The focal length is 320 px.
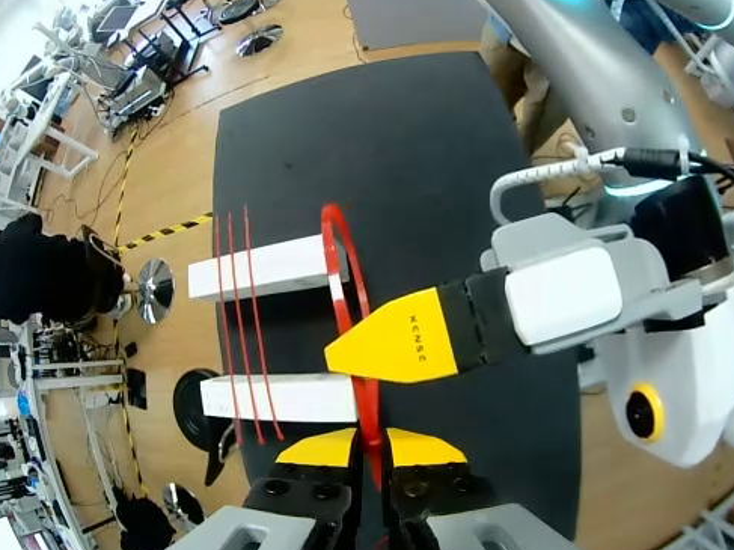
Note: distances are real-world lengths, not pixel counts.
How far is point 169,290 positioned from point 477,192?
1.661 meters

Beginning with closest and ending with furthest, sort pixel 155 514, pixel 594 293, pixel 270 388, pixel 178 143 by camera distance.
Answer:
pixel 594 293
pixel 270 388
pixel 155 514
pixel 178 143

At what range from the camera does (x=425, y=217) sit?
579 millimetres

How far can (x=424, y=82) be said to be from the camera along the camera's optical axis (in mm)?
629

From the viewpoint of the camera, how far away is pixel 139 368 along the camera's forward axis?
5.026 feet

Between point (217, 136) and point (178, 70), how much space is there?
6.817 feet

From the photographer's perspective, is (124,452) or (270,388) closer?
(270,388)

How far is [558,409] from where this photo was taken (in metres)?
0.477

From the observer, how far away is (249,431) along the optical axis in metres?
0.567

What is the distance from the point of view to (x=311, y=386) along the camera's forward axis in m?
0.452

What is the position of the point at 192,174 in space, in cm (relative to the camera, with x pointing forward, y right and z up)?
(166.3, -105.9, 62.4)

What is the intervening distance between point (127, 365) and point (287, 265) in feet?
6.092

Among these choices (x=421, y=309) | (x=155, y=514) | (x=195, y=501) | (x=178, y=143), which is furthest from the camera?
(x=178, y=143)

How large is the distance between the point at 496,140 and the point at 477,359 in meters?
0.624

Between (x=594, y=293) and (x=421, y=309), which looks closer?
(x=594, y=293)

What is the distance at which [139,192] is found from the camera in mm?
1749

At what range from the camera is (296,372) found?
1.879ft

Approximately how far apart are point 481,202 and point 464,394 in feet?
1.160

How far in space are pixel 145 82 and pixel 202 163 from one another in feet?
3.489

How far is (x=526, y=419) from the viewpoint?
1.597ft

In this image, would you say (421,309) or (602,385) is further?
(602,385)

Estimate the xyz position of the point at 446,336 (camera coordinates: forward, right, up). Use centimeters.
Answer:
(8.9, 2.3, -1.8)

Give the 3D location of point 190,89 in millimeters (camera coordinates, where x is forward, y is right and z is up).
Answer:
(1845, -1334, 1420)
